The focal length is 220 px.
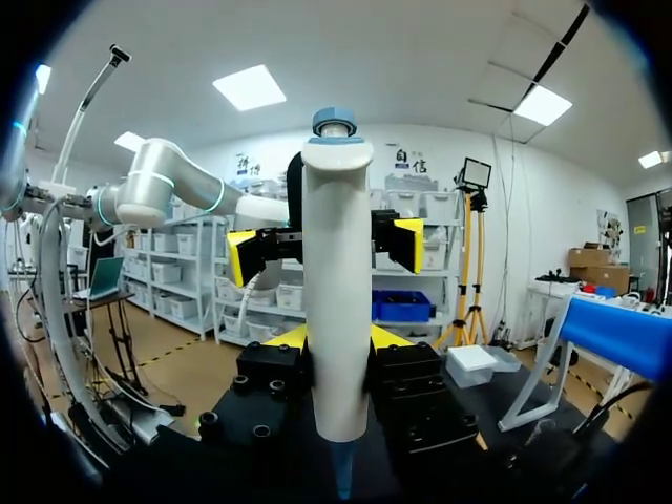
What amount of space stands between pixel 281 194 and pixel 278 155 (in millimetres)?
908

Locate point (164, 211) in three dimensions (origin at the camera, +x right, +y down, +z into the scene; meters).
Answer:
(-0.365, -0.070, 0.348)

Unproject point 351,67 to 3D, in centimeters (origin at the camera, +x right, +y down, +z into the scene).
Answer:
(9.1, -152.5, 145.2)

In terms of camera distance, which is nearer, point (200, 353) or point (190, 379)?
point (190, 379)

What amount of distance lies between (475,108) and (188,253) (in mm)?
3550

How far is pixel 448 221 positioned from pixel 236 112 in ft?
8.365

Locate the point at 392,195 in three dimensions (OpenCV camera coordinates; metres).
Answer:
(0.434, -0.417, 1.801)

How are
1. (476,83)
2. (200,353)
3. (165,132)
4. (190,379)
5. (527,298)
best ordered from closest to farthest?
(190,379)
(476,83)
(200,353)
(527,298)
(165,132)

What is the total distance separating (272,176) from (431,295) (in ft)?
7.471

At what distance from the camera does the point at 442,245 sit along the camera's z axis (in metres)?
1.621

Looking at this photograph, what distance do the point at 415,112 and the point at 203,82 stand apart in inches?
89.13

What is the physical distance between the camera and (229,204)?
1.887 feet

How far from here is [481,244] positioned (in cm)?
172.3

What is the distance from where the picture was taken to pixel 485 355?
1.468 feet

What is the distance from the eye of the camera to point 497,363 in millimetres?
398

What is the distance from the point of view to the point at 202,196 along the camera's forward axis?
0.488m

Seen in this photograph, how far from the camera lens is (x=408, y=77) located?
149.1 cm

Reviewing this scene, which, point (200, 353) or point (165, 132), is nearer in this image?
point (200, 353)

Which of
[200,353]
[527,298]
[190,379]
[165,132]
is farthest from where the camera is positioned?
[165,132]

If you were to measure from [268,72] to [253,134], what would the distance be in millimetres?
1303

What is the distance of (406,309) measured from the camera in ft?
5.429

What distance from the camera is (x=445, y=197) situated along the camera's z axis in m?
1.684

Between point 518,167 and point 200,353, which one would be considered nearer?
point 200,353
